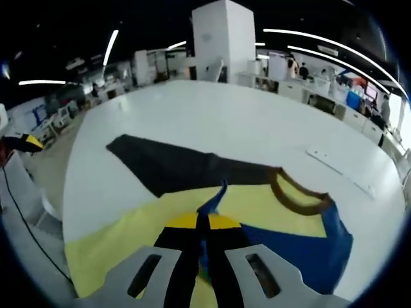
**the surface at (253, 69) vs the table at (212, 109), which is further away**
surface at (253, 69)

**How far is the yellow cloth at (122, 244) to the table at (212, 109) in mm? Number only.**
533

**What is the true 3D distance from the grey sleeve at (167, 164) to the brown collar at (292, 192) in mm? Number only.**
255

**Please report the distance between the lens and the surface at (216, 167). Give it in mm. Number only.**
267

